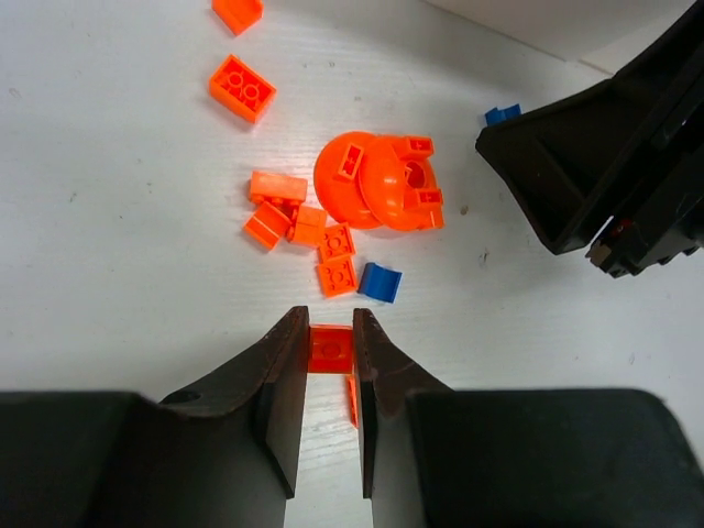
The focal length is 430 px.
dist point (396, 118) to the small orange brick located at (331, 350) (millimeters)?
132 mm
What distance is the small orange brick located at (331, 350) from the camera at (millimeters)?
137 mm
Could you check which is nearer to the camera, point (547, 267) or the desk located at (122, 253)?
The desk located at (122, 253)
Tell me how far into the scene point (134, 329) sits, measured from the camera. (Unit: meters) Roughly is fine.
0.18 m
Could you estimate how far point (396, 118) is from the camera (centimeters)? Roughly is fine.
22 cm
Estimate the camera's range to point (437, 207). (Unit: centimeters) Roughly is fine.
21 cm
